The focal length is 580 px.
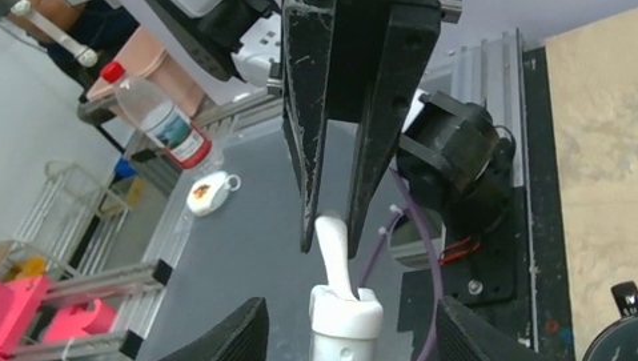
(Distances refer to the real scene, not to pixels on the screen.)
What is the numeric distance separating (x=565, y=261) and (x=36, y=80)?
2.92 metres

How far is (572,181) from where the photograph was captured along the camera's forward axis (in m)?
0.55

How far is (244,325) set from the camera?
0.374ft

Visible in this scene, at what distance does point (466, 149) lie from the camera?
484mm

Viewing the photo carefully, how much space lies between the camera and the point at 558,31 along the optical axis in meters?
0.74

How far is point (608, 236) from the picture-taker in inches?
19.47

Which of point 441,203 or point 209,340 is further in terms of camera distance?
point 441,203

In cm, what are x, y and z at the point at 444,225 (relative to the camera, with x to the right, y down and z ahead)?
(12.8, 4.6, 58.2)

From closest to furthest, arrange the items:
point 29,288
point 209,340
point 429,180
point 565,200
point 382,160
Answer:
point 209,340 → point 382,160 → point 429,180 → point 565,200 → point 29,288

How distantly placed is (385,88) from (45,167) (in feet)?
9.45

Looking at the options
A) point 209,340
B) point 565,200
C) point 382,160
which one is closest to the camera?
point 209,340

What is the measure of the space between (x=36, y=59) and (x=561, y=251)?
296.7 centimetres

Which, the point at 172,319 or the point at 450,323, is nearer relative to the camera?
the point at 450,323

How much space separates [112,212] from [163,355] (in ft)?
7.91

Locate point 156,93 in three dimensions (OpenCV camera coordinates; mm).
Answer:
(-240, -130, 875)

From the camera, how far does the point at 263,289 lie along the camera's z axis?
705 millimetres

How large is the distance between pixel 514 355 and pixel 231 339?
0.05m

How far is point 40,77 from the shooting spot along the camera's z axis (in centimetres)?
291.3

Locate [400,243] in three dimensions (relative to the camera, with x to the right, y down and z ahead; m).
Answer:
(0.088, 0.066, 0.618)

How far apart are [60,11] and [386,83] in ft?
5.07

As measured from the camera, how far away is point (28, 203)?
2708 millimetres

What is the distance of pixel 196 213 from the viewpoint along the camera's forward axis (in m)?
0.87

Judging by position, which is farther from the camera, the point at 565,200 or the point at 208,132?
the point at 208,132
